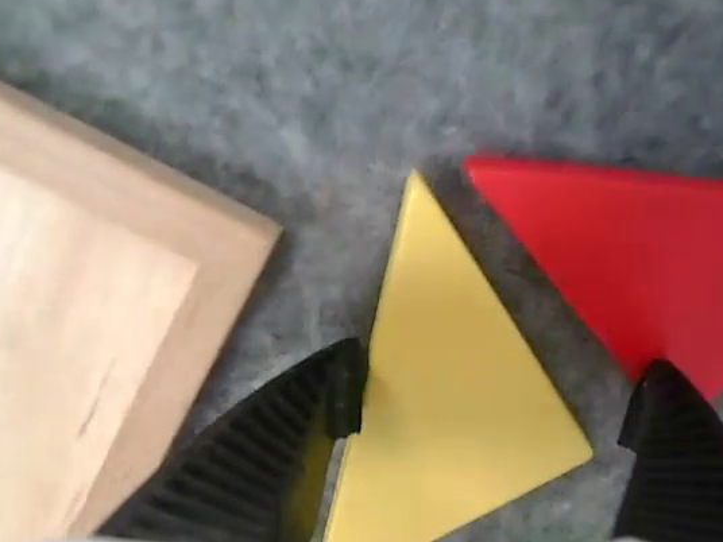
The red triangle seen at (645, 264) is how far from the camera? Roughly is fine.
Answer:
Relative to the camera, the red triangle seen at (645, 264) sits at a depth of 108 mm.
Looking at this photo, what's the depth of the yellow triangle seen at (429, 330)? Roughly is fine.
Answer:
The distance between the camera and the yellow triangle seen at (429, 330) comes out to 110 mm.
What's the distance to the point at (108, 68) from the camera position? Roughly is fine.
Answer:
The point at (108, 68) appears at a camera distance of 104 mm.
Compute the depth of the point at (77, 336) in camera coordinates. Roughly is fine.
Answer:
The estimated depth of the point at (77, 336) from the camera is 119 mm.
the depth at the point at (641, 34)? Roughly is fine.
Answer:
The range from the camera to the point at (641, 34) is 101 mm.
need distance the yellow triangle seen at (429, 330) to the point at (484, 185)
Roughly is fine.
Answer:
Going straight from the yellow triangle seen at (429, 330) to the point at (484, 185) covers 28 mm.
